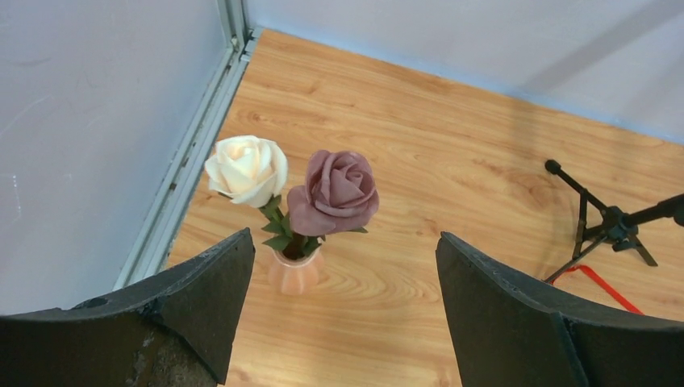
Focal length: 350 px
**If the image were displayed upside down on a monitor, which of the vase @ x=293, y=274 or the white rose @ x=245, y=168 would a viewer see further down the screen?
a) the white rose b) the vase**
a

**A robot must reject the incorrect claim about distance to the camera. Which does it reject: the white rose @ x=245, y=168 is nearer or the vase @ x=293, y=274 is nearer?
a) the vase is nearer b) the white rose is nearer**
a

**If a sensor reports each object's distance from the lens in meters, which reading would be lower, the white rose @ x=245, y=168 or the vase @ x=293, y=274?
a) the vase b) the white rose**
b

